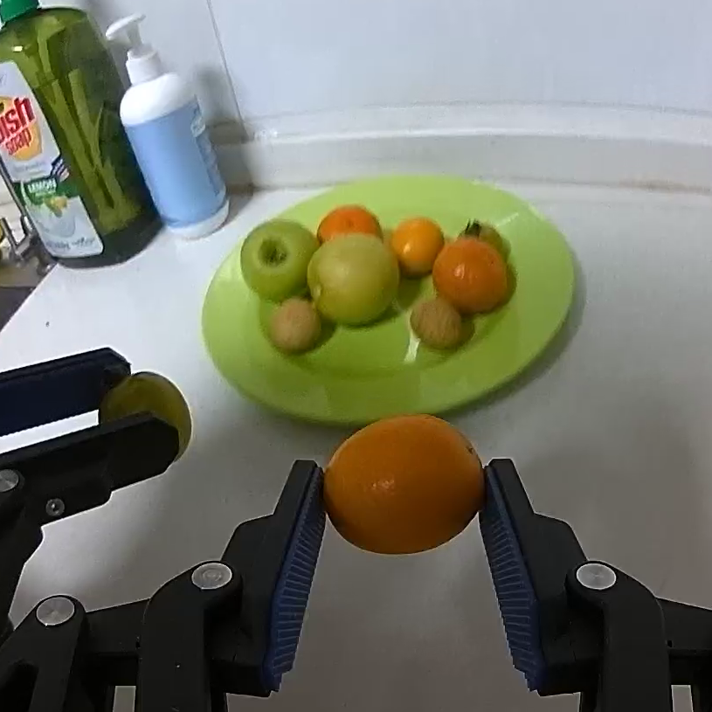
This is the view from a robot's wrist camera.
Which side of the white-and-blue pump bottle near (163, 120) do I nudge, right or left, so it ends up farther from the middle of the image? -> Right.
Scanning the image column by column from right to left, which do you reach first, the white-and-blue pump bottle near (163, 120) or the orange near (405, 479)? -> The orange.
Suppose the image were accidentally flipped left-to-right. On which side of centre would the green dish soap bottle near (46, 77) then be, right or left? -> Right.
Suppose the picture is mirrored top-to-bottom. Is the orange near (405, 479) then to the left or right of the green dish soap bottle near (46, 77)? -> Right.
